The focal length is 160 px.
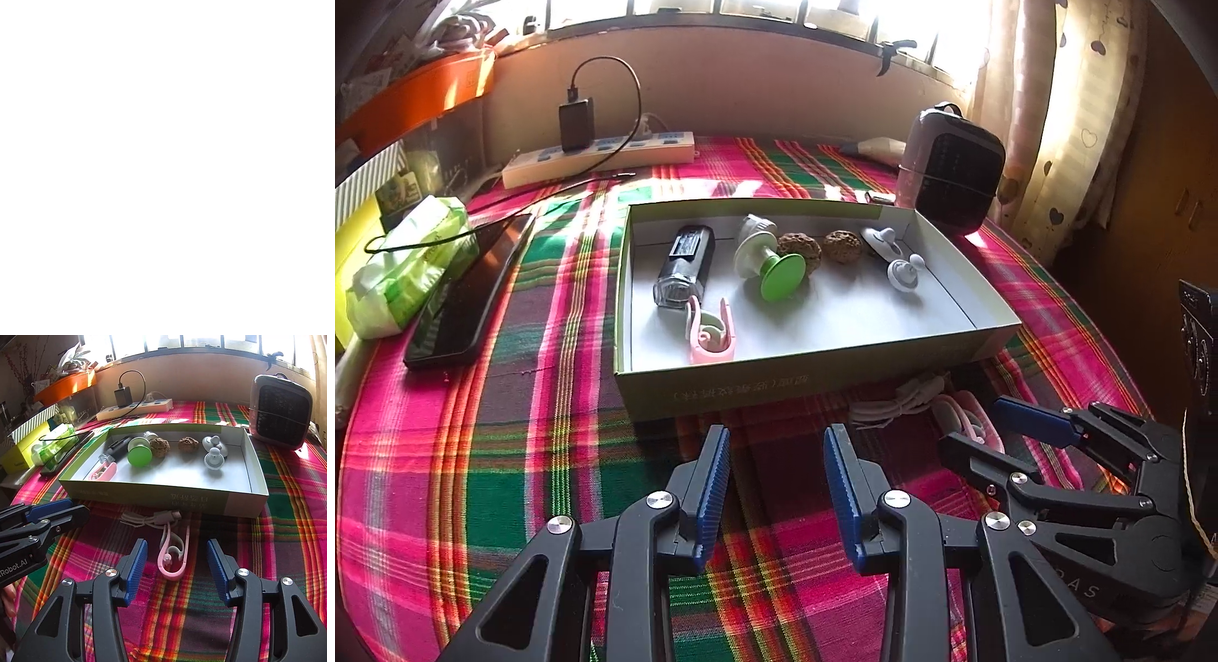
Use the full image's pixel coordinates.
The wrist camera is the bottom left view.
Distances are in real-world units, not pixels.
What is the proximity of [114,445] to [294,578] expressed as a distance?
0.289 m

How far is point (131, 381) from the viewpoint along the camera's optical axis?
476mm

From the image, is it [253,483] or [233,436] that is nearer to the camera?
[253,483]

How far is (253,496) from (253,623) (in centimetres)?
10.1

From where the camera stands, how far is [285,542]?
0.368 feet

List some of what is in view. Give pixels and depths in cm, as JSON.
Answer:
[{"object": "plaid tablecloth", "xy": [302, 536], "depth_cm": 11.0}]

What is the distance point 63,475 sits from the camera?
0.176 m

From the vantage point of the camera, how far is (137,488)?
14.4 cm

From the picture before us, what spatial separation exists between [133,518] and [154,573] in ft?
0.193

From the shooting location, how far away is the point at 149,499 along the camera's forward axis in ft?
0.496

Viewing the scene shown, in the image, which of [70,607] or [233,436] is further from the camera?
[233,436]

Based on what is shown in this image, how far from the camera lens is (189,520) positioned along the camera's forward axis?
0.148 m

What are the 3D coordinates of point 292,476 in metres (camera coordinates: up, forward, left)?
(0.035, 0.169, -0.190)

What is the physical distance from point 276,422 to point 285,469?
8.4 cm

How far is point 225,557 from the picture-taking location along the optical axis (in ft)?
0.292

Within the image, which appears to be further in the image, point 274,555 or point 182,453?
point 182,453

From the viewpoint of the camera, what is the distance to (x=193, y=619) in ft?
0.289

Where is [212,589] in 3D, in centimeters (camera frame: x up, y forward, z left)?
(-7.2, 10.2, -3.8)
